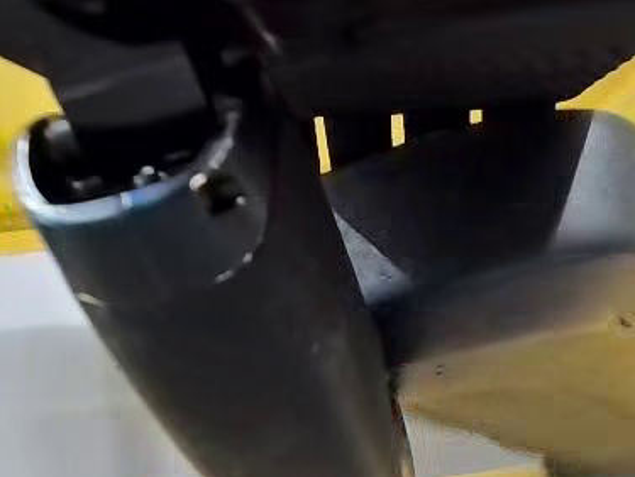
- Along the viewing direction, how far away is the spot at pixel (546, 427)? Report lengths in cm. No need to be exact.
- Depth: 9 cm.
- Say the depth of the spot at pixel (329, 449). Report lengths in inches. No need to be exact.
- Estimated at 3 in.
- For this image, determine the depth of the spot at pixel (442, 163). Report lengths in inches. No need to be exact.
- Its depth is about 4 in.
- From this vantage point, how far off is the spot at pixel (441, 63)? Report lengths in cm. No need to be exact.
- It's roughly 6 cm from the lens.
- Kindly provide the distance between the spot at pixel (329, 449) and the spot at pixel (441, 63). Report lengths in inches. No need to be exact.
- Approximately 2 in.
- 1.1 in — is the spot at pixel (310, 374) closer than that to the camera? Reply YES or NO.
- NO
